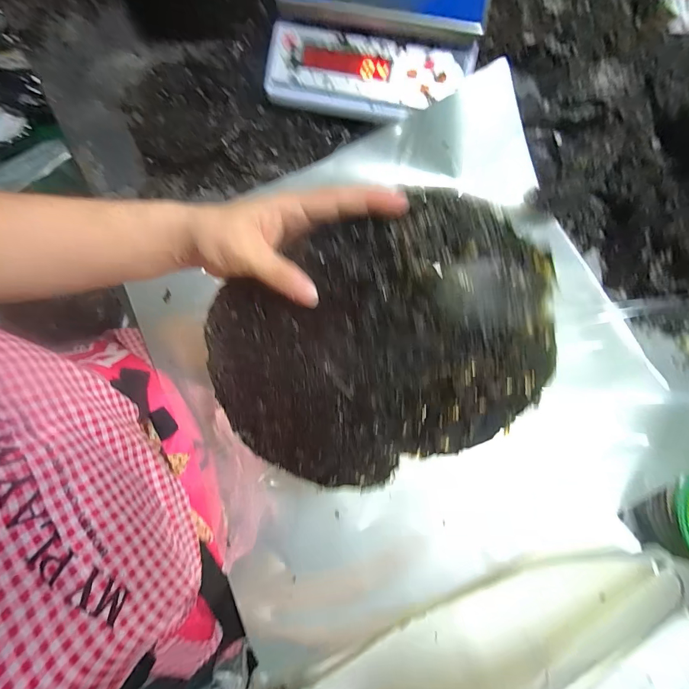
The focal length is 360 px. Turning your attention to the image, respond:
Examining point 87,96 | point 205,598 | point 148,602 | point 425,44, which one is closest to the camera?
point 148,602

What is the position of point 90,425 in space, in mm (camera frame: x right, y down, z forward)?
(-185, 59, 259)

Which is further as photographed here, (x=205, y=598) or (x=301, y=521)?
(x=301, y=521)

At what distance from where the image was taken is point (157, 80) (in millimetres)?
566

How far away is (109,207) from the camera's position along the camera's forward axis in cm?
27.5

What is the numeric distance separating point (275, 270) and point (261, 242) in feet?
0.070

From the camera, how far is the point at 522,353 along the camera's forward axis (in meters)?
0.250

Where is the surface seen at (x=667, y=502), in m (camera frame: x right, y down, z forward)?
(0.350, 0.171, 0.386)

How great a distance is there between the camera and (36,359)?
9.63 inches

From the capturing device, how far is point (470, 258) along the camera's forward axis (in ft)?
0.799

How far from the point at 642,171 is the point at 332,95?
42.6cm

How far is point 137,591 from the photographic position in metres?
0.226

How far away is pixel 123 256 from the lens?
28.4 cm

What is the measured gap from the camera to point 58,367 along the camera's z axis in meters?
0.259

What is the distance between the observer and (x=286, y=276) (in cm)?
25.4

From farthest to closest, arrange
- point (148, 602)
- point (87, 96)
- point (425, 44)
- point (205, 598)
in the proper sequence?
point (87, 96)
point (425, 44)
point (205, 598)
point (148, 602)

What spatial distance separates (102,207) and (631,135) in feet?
2.068

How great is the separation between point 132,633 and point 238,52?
742 millimetres

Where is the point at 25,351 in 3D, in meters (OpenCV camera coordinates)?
(-0.215, 0.005, 0.240)

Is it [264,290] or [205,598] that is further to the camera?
[205,598]

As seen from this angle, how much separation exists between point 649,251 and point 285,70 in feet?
1.770

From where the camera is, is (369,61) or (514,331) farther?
(369,61)

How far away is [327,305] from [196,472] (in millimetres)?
286
